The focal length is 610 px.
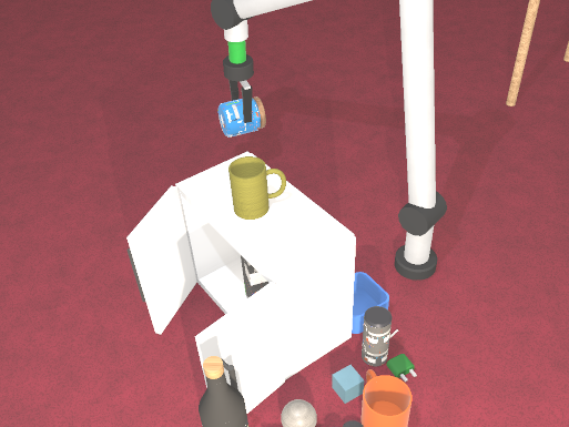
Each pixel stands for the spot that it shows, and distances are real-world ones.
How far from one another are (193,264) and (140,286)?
0.16 meters

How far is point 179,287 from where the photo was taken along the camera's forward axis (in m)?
1.36

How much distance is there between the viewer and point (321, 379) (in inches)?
48.20

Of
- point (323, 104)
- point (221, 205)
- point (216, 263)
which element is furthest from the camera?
point (323, 104)

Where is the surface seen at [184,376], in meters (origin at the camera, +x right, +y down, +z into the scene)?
(-0.206, 0.337, 1.243)

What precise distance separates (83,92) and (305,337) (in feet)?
4.64

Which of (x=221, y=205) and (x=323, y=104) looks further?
(x=323, y=104)

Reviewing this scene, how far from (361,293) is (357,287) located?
0.050 ft

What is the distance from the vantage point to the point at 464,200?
1.63m

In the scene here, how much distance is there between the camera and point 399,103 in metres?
2.01

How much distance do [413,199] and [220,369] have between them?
1.985ft

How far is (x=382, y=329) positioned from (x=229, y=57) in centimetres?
76.1

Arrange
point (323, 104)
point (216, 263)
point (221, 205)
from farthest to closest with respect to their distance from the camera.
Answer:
point (323, 104)
point (216, 263)
point (221, 205)

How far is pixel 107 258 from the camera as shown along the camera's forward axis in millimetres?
1518

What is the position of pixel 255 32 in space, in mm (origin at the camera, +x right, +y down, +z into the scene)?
(-116, -725, 2470)

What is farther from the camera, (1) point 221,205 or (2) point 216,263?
(2) point 216,263

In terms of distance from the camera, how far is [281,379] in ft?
3.95

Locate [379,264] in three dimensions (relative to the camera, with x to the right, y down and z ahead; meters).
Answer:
(0.228, 0.122, 1.462)

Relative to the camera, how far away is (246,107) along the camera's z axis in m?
1.51

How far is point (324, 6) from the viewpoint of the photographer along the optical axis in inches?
103.65

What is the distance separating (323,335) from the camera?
122.5cm

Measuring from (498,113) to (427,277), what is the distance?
770 mm
